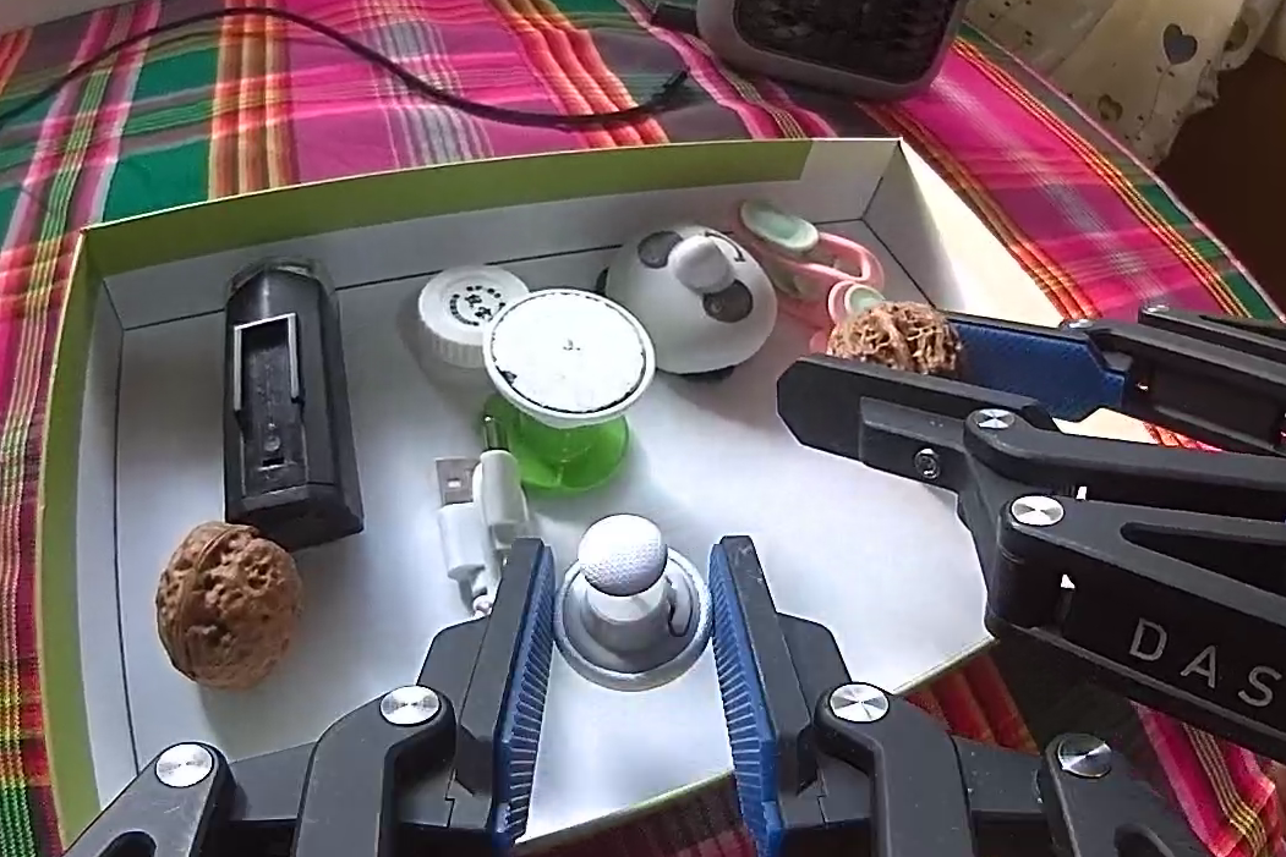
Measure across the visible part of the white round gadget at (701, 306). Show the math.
Real size ≈ 4.0 cm
Edge pixels: (651, 234), (741, 363)
Apparent size = √((741 − 651)² + (363 − 234)²) = 157 px
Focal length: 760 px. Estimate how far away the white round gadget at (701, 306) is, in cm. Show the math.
Depth = focal length × real size ÷ apparent size = 760 × 4.0 ÷ 157 = 19.4 cm
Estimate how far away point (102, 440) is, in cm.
13.6
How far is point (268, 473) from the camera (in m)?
0.130
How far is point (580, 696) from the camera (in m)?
0.134
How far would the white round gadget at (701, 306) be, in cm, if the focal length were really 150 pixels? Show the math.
Depth = focal length × real size ÷ apparent size = 150 × 4.0 ÷ 157 = 3.8 cm
